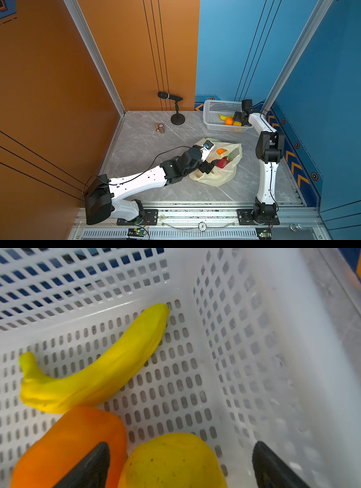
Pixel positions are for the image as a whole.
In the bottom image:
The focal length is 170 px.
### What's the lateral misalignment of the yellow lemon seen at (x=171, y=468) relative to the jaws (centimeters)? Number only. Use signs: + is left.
0.4

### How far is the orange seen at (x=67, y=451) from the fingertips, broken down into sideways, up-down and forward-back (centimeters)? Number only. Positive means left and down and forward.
6.8, 0.9, 0.7

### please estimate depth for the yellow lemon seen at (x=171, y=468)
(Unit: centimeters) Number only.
9.5

